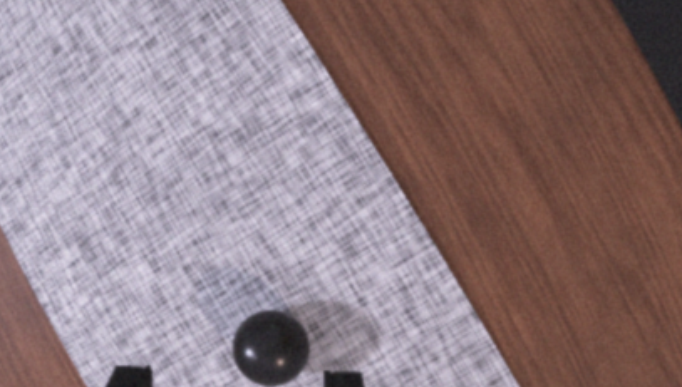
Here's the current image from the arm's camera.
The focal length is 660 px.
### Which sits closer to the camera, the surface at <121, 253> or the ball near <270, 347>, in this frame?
the ball near <270, 347>

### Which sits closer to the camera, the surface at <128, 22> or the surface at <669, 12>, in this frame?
the surface at <128, 22>

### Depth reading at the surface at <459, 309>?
12.9 inches

